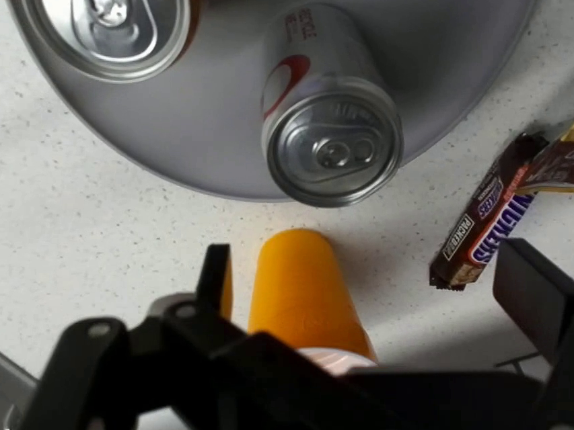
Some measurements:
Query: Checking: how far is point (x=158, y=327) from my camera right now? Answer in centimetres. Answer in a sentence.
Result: Looking through the camera, point (x=158, y=327) is about 11.6 cm away.
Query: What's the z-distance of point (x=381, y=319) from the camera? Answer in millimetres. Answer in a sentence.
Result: The depth of point (x=381, y=319) is 421 mm.
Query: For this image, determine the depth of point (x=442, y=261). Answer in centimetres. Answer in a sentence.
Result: Measured from the camera, point (x=442, y=261) is 36.7 cm away.
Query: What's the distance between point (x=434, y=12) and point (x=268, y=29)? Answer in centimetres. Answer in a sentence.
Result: Measured in 3D, the distance from point (x=434, y=12) to point (x=268, y=29) is 9.0 cm.
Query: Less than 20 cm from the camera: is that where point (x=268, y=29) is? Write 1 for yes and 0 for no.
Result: 0
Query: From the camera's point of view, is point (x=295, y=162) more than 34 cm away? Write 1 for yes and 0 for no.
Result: 0
